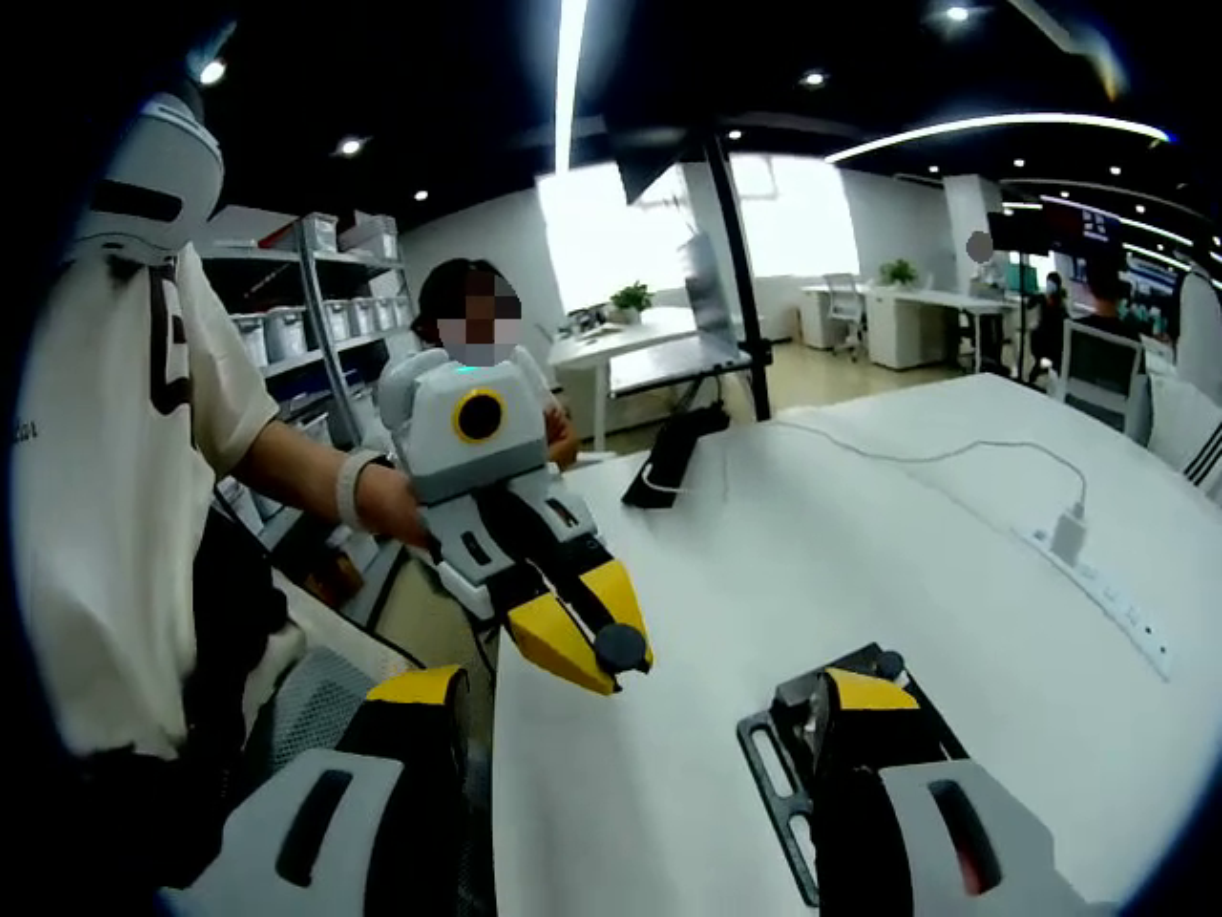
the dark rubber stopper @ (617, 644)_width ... 0.018 m.
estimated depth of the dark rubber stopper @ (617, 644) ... 0.134 m.
